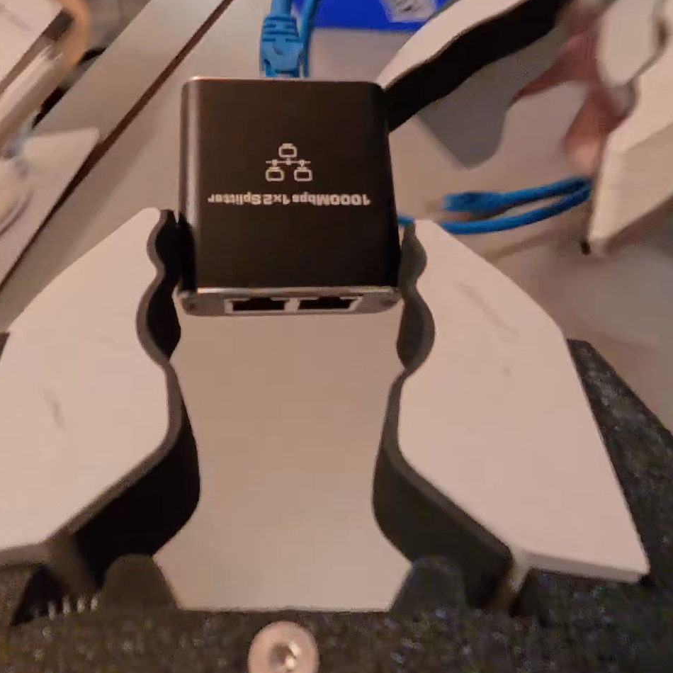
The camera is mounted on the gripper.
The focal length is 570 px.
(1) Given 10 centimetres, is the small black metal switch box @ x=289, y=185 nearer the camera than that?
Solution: no
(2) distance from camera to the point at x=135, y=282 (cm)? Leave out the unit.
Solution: 9.8
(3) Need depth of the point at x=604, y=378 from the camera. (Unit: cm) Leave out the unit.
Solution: 8.8
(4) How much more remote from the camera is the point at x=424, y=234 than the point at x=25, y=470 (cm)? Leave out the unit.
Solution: 4.8
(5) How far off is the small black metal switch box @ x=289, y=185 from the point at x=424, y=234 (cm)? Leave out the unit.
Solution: 3.5
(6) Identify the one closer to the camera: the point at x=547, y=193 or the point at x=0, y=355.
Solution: point at x=0, y=355
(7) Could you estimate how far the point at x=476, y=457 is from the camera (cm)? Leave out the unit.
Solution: 7.5
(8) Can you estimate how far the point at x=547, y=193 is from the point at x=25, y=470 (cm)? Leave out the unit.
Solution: 28.8
